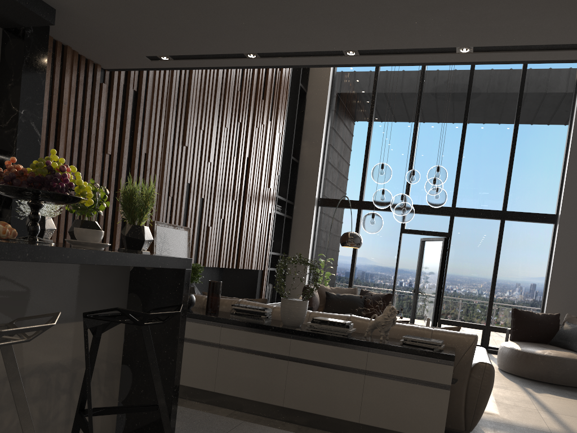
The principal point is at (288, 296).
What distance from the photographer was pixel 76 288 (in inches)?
79.4

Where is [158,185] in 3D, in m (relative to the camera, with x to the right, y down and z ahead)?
(-1.37, -1.17, 5.18)

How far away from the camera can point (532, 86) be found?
858cm

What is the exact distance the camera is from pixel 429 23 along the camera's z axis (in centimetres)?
286

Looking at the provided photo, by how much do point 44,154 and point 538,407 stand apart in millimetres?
5138

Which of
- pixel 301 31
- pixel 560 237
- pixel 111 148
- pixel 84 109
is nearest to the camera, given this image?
pixel 301 31

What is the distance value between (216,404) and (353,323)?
49.4 inches

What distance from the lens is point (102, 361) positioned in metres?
2.23

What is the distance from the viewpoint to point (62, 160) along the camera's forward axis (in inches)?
75.3

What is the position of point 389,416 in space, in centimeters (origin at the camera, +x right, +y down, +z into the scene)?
(70, 83, 343)

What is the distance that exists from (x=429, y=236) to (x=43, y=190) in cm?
2572

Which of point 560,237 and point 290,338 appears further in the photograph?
point 560,237

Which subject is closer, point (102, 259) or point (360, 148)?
point (102, 259)

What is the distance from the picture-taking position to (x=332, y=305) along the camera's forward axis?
25.7ft

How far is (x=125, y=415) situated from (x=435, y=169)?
14.3ft

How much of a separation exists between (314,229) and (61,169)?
26.7 ft

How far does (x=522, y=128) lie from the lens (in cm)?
866

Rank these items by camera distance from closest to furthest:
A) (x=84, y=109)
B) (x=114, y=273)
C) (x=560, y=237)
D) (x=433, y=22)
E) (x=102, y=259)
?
(x=102, y=259)
(x=114, y=273)
(x=433, y=22)
(x=84, y=109)
(x=560, y=237)

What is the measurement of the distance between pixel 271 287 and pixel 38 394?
7534 mm

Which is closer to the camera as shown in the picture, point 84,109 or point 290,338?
point 290,338

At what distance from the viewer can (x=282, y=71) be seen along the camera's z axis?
7.85 meters

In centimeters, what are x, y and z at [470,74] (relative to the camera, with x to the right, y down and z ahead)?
(324, -396, 881)

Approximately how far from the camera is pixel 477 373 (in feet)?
11.9
